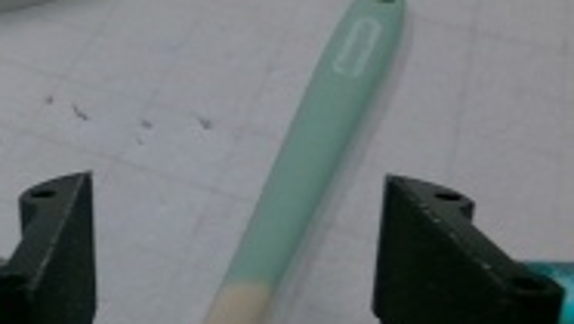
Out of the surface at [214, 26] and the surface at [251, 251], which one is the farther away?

The surface at [214, 26]

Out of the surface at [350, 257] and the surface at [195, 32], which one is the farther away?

The surface at [195, 32]

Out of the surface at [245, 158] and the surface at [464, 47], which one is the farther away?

The surface at [464, 47]

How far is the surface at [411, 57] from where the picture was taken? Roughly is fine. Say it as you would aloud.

One hundred eighty-five millimetres

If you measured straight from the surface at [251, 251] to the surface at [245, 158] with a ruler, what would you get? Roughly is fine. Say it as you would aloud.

Twenty-six millimetres

